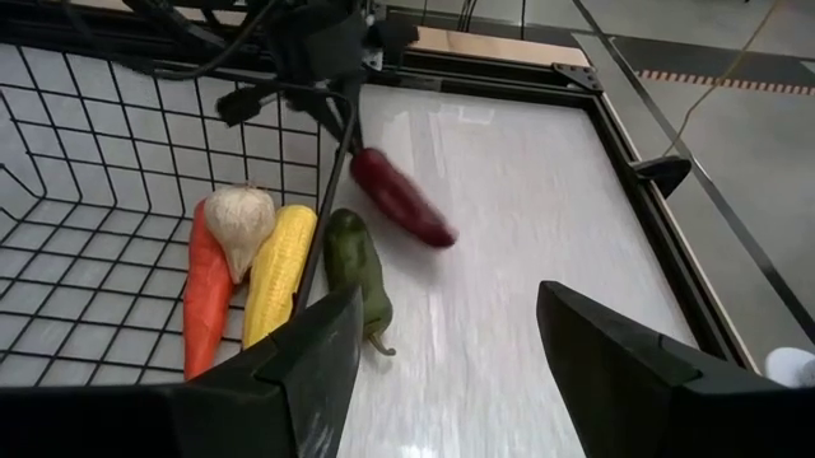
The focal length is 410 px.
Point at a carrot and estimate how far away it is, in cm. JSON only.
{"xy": [208, 293], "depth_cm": 29.0}
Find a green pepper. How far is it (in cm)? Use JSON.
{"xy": [349, 249], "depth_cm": 32.7}
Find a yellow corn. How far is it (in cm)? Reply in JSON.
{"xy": [278, 265], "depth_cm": 30.4}
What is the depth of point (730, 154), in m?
2.430
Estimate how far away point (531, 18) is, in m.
3.036
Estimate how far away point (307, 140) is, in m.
0.452
